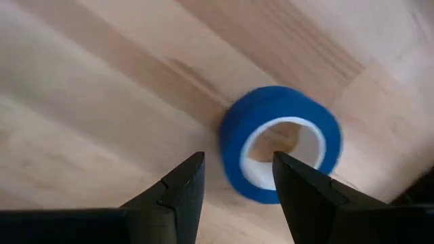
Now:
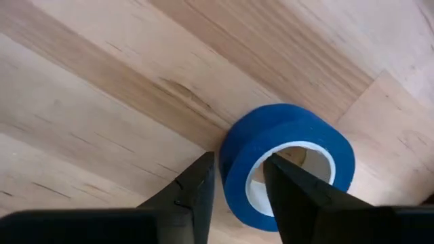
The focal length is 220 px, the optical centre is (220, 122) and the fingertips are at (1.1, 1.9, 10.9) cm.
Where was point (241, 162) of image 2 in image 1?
[238, 136]
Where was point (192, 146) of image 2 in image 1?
[192, 123]
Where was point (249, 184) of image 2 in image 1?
[243, 157]
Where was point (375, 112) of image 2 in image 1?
[365, 98]
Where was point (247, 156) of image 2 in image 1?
[243, 130]
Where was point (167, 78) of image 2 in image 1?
[174, 59]
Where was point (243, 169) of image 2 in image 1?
[239, 143]
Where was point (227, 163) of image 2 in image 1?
[225, 137]
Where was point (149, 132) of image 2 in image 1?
[153, 109]
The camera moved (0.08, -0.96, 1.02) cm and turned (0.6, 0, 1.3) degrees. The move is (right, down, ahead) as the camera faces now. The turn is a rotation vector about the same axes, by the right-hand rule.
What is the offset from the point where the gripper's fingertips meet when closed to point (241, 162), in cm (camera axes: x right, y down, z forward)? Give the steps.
Match in image 1: (238, 136)
Lens distortion: small
Without the rotation = (238, 136) rotated by (-0.6, 0, -1.3) degrees = (238, 138)
Disparity in y = 138 - 162 = -24 px
Pixels from centre = 138 - 122 = 16 px
Depth = (focal length * move down - pixels from centre * move ahead) / disparity = (220 * (-0.96) - 16 * 1.02) / (-24) = (-211.2 - 16.32) / (-24) = -227.52 / (-24) = 9.5 cm
Right of the camera = (x - centre x) * depth / focal length = (241 - 220) * 9.5 / 220 = 0.9 cm
Down from the camera = (y - centre y) * depth / focal length = (162 - 122) * 9.5 / 220 = 1.7 cm
Offset = (right, down, depth) - fingertips = (0.9, 1.7, 9.5) - (1.1, 1.9, 10.9) = (-0.2, -0.2, -1.4) cm
Is that point where the fingertips would close? yes
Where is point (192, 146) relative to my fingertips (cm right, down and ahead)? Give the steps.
Match in image 1: (192, 123)
Lens distortion: small
Without the rotation = (192, 123) rotated by (-0.6, 0, -1.3) degrees = (192, 126)
Disparity in y = 126 - 146 = -20 px
Pixels from centre = 126 - 122 = 4 px
Depth = (focal length * move down - pixels from centre * move ahead) / disparity = (220 * (-0.96) - 4 * 1.02) / (-20) = (-211.2 - 4.08) / (-20) = -215.28 / (-20) = 10.8 cm
Right of the camera = (x - centre x) * depth / focal length = (192 - 220) * 10.8 / 220 = -1.4 cm
Down from the camera = (y - centre y) * depth / focal length = (146 - 122) * 10.8 / 220 = 1.2 cm
Offset = (right, down, depth) - fingertips = (-1.4, 1.2, 10.8) - (1.1, 1.9, 10.9) = (-2.5, -0.7, -0.1) cm
Is that point where the fingertips would close? maybe
